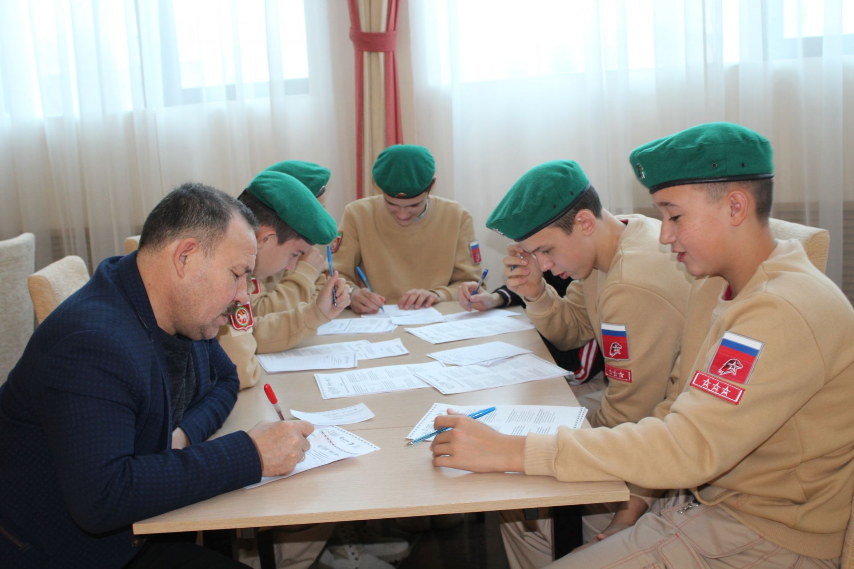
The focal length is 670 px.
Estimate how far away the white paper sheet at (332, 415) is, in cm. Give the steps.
Edges: (297, 418), (371, 411)
Physical size ≈ 17.0 cm
Apparent size = √((371 − 297)² + (418 − 411)²) = 74 px
Distance = focal length × physical size / apparent size = 670 × 17.0 / 74 = 153.9 cm
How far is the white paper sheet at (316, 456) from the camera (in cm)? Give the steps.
Edges: (245, 488), (379, 448)
Physical size ≈ 27.9 cm
Apparent size = √((379 − 245)² + (488 − 448)²) = 140 px
Distance = focal length × physical size / apparent size = 670 × 27.9 / 140 = 133.5 cm
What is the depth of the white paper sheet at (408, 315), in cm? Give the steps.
Edges: (362, 316), (444, 320)
Physical size ≈ 31.4 cm
Apparent size = √((444 − 362)² + (320 − 316)²) = 82 px
Distance = focal length × physical size / apparent size = 670 × 31.4 / 82 = 256.6 cm
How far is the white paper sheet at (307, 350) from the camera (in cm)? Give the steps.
Edges: (258, 356), (369, 343)
Physical size ≈ 35.3 cm
Apparent size = √((369 − 258)² + (356 − 343)²) = 112 px
Distance = focal length × physical size / apparent size = 670 × 35.3 / 112 = 211.2 cm
